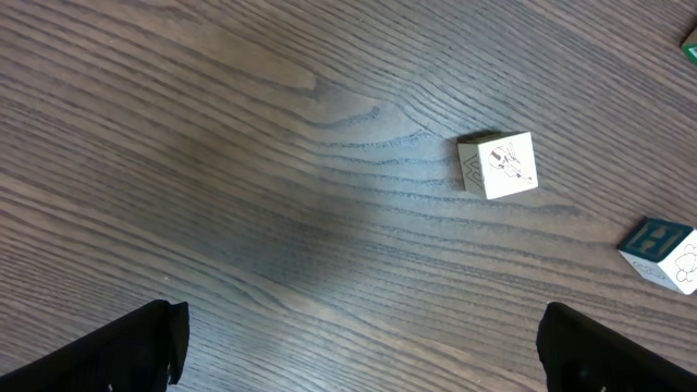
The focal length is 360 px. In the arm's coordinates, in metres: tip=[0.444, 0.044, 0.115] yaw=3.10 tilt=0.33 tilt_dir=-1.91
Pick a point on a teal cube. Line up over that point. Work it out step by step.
Teal cube: at (659, 251)
Where the gripper would land: (327, 224)
Error right in the picture ~ 0.201 m
Error up in the picture ~ -0.014 m
Picture right, in the arm's axes = (cos(yaw), sin(yaw)) = (cos(3.10), sin(3.10)) = (-0.999, 0.042)
Picture up, in the arm's axes = (-sin(yaw), cos(yaw)) = (-0.042, -0.999)
Move = error right * picture right + error up * picture up = 0.201 * (-0.999, 0.042) + (-0.014) * (-0.042, -0.999) = (-0.200, 0.022) m
Goal = tip + move = (0.444, 0.044) + (-0.200, 0.022) = (0.244, 0.066) m
Distance to move = sqrt((-0.200)**2 + 0.022**2) = 0.201 m
Lined up before the move (within 0.02 m)? 0.201 >= 0.02, so no
